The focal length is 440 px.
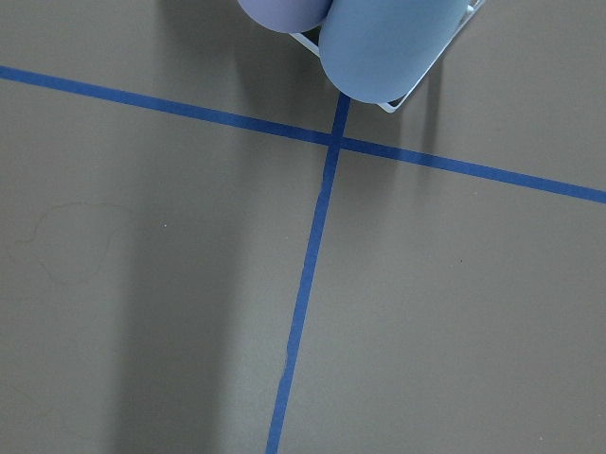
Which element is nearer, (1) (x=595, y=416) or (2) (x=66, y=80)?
(2) (x=66, y=80)

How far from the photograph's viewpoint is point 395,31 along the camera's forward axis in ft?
0.79

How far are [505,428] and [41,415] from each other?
411 millimetres

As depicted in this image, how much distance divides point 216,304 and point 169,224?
0.262ft

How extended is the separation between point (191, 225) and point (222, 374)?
0.13 meters

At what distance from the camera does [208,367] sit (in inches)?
15.05

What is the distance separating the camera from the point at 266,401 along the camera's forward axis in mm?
385

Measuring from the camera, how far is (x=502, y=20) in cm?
37.8

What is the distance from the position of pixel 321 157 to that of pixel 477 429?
280 mm

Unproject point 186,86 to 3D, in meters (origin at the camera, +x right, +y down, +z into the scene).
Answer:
(-0.100, -0.119, 0.373)

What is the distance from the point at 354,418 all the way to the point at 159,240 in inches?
9.14

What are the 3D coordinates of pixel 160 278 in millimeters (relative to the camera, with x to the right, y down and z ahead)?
(-123, 46, 378)

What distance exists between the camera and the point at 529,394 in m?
0.39

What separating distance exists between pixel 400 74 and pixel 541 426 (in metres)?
0.34

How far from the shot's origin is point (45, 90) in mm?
369

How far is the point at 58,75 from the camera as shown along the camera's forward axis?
37.0 cm

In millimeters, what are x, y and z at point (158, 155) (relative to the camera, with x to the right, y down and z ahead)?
(-124, -60, 374)

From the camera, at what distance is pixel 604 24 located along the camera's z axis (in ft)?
1.25

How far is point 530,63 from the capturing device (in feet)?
1.25
